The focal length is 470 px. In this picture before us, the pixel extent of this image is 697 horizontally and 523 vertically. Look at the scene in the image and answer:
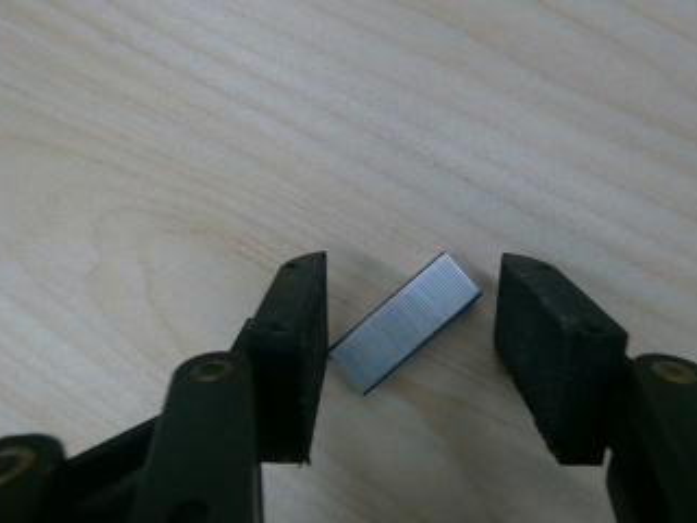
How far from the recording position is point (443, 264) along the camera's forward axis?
102mm

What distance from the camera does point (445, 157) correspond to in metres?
0.114

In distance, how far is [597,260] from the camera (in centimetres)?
10.9

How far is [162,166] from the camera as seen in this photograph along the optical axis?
0.393ft

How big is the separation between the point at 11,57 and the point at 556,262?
14.7 centimetres

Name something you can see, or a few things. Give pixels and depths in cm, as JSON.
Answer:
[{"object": "staple strip", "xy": [404, 321], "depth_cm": 10.2}]

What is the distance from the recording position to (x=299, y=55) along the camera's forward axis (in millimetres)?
120

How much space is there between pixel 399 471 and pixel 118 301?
0.078 m

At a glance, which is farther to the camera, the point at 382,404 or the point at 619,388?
the point at 382,404

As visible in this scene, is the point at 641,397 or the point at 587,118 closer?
the point at 641,397

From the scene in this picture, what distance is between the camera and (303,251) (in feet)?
0.377

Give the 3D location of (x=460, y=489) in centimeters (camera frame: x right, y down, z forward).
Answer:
(2.6, 5.2, 10.7)

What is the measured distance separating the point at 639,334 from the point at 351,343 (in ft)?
0.221

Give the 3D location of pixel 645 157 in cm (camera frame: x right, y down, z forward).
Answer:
(7.2, -2.5, 11.0)

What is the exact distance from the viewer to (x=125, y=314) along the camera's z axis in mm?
117

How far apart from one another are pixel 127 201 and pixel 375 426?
82 mm

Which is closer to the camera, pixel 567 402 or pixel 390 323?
pixel 567 402

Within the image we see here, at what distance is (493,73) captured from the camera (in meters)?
0.115
